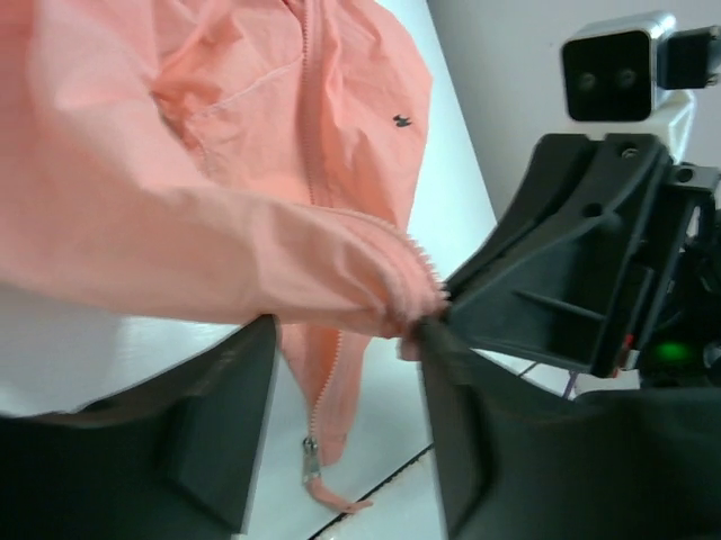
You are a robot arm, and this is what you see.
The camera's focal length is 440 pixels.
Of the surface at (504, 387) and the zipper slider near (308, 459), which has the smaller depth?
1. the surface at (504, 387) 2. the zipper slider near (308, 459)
1

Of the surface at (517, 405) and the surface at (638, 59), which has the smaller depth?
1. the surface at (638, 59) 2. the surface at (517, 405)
2

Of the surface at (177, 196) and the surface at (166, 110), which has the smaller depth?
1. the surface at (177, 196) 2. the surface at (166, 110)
1

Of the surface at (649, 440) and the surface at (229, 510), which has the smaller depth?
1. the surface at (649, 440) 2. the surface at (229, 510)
1

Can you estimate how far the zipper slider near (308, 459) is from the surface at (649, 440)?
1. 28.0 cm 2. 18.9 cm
1

